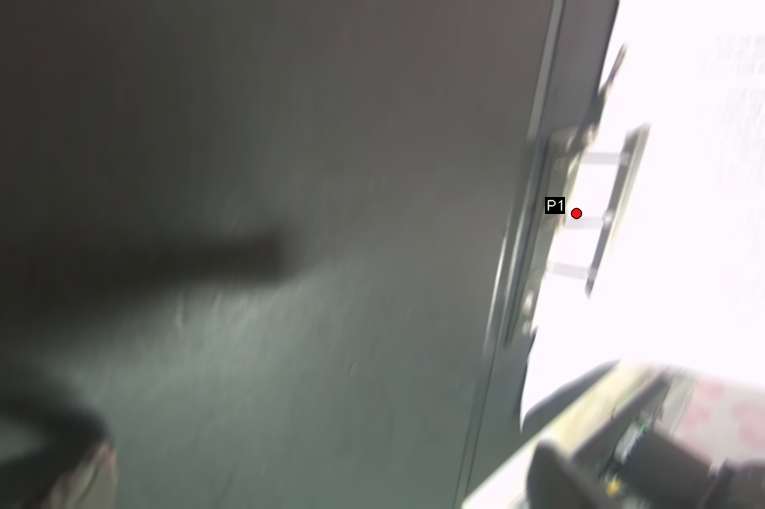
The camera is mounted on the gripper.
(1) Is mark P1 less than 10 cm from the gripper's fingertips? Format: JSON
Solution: {"answer": false}
